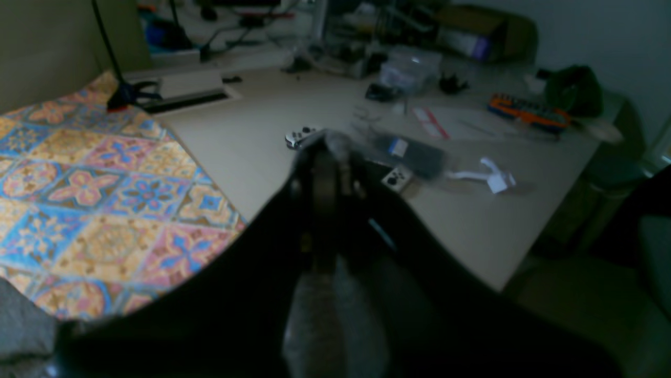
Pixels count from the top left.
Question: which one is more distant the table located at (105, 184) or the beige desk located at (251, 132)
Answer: beige desk

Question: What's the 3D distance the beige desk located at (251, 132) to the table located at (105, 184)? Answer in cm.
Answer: 25.8

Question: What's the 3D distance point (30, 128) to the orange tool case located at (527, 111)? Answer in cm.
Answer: 106.5

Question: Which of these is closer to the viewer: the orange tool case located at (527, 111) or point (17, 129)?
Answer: point (17, 129)

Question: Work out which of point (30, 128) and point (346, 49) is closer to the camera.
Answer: point (30, 128)

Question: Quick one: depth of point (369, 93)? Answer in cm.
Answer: 79.2

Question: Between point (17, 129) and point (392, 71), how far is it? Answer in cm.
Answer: 84.7

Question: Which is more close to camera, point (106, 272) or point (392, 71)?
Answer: point (106, 272)

